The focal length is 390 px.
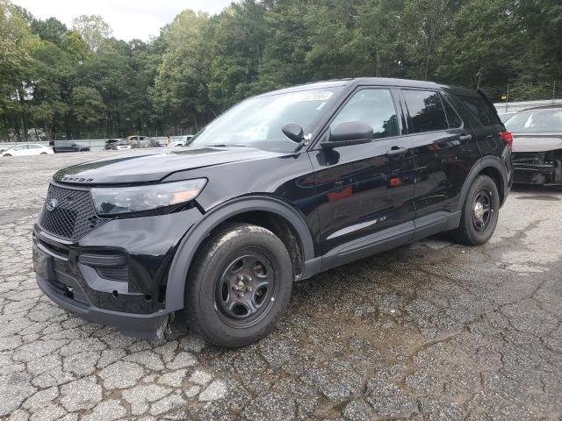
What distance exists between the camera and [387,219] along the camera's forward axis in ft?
10.5

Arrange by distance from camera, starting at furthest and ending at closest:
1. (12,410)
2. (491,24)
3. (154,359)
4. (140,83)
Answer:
(140,83) > (491,24) > (154,359) > (12,410)

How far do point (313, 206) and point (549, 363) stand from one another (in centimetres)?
165

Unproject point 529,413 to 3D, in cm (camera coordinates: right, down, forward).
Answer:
(118, 97, 187)

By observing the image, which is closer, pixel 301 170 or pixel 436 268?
pixel 301 170

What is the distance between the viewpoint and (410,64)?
30953 millimetres

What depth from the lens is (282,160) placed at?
2619 mm

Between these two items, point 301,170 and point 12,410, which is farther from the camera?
point 301,170

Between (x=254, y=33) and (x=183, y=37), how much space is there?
15808 millimetres

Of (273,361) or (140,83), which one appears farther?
(140,83)

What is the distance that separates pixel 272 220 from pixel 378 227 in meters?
0.95

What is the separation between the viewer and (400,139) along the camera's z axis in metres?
3.35

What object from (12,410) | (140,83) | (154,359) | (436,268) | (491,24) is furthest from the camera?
(140,83)

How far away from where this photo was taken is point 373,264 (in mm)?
3904

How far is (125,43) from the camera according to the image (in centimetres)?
6650

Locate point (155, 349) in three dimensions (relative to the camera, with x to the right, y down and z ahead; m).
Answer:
(-0.80, 0.89, 2.52)

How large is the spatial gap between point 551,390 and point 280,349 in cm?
147

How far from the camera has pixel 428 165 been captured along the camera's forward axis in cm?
351

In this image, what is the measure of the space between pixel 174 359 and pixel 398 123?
2.57 metres

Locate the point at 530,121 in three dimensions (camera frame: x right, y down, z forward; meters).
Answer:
(4.90, -1.75, 7.71)

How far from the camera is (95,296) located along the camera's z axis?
2.17 meters

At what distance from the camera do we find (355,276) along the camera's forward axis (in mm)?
3615

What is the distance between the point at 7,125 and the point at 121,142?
54.4ft
